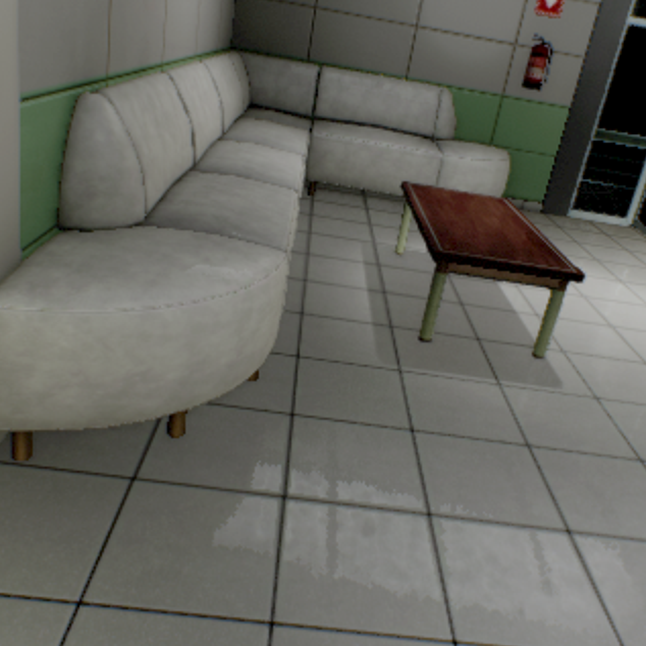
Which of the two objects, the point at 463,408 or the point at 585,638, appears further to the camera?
the point at 463,408

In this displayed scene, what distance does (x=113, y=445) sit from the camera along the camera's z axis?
2354 mm

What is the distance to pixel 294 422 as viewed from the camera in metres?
2.65

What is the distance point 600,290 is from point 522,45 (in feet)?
9.44

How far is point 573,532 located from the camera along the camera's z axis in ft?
7.54

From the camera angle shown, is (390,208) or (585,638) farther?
(390,208)

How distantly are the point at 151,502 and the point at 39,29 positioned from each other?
1.56 metres

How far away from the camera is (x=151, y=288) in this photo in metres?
2.11

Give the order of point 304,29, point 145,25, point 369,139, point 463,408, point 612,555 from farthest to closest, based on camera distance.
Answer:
point 304,29 > point 369,139 > point 145,25 > point 463,408 > point 612,555

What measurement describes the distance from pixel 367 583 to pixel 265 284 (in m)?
1.10

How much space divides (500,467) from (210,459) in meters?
1.12

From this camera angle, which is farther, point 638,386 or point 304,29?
point 304,29

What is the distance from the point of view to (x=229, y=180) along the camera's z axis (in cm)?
346

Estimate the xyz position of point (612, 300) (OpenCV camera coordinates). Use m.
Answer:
(2.10, -0.17, 4.64)

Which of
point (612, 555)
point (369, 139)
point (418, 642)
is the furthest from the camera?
point (369, 139)

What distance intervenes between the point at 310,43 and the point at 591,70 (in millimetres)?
2823

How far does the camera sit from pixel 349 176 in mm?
5878

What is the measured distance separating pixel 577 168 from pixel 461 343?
408 centimetres

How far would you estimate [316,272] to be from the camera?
422 cm

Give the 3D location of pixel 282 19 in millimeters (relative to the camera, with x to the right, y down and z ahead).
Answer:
(-387, -2952, 6160)

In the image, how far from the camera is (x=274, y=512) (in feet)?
7.12

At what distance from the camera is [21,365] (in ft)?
6.60

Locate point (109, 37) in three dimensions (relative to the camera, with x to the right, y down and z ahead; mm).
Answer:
(-907, -1221, 2741)
